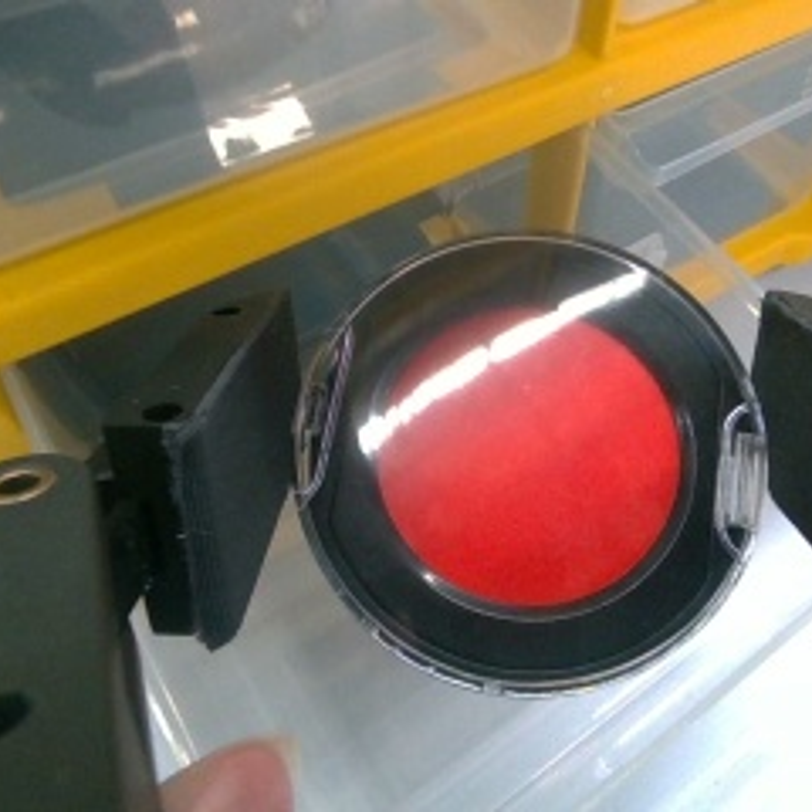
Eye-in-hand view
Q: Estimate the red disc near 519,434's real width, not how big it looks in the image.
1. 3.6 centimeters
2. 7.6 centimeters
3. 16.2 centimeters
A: 1
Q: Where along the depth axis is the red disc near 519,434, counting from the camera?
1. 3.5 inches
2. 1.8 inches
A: 1
